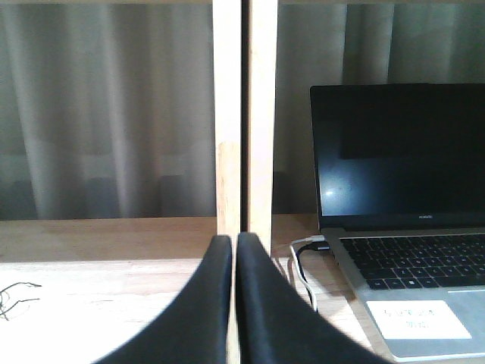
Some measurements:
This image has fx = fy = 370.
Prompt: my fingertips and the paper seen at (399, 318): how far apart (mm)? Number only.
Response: 312

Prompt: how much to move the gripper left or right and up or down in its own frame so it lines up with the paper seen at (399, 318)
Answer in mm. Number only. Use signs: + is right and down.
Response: [164, 198]

